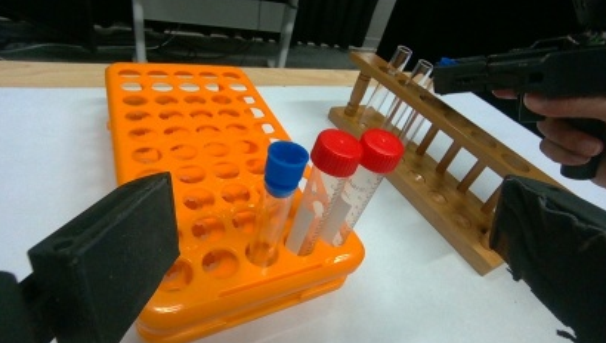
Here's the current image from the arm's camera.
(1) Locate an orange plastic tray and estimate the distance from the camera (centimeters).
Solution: [189, 135], 23.3 centimeters
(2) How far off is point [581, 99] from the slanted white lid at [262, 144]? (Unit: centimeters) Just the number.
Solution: not in frame
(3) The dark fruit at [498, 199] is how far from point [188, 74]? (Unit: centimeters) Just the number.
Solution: not found
